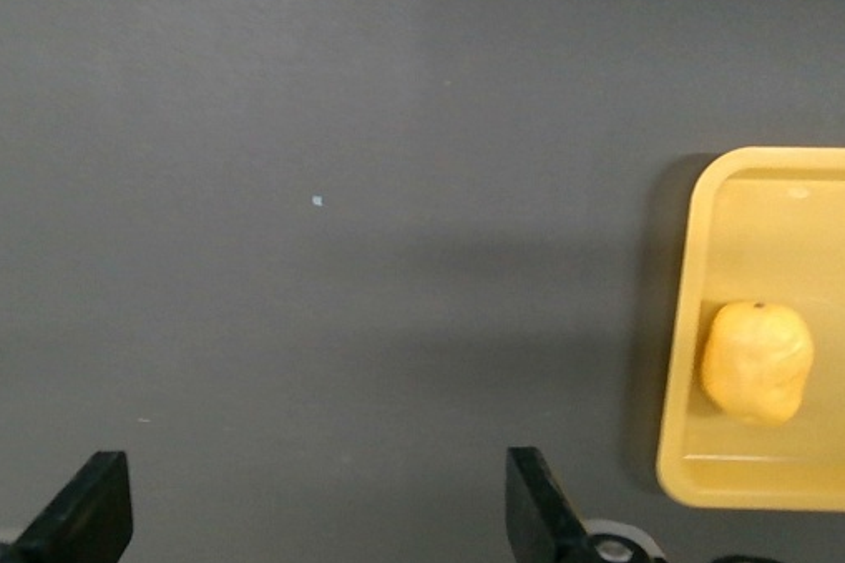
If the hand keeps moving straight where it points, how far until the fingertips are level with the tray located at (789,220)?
28.5 centimetres.

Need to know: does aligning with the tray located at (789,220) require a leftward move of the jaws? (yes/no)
No.

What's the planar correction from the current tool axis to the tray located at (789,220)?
Right: 30.8 centimetres, then up: 5.7 centimetres.

